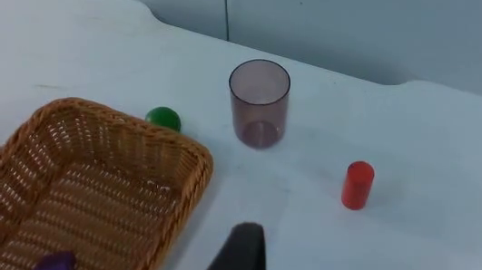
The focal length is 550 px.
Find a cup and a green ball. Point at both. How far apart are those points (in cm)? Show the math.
Cup: at (259, 81), depth ~ 65.6 cm
Green ball: at (164, 117), depth ~ 65.8 cm
Offset across the image ~ 12.0 cm
Depth offset = 65.8 - 65.6 = 0.2 cm
Total distance = sqrt(offset across the image**2 + depth offset**2) = sqrt(12.0**2 + 0.2**2) = 12.0 cm
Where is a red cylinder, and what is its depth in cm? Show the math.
Position in the image: (359, 176)
Opposite edges: (344, 181), (370, 188)
Span in the image = sqrt((370 - 344)**2 + (188 - 181)**2) = 27 px
Real span ~ 2.9 cm
Depth = focal length * real span / span in the image = 550 * 2.9 / 27 = 59.1 cm
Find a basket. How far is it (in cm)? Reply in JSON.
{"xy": [103, 185], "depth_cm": 62.8}
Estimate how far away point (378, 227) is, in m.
0.623
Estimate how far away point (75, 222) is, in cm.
59.7
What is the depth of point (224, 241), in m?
0.602
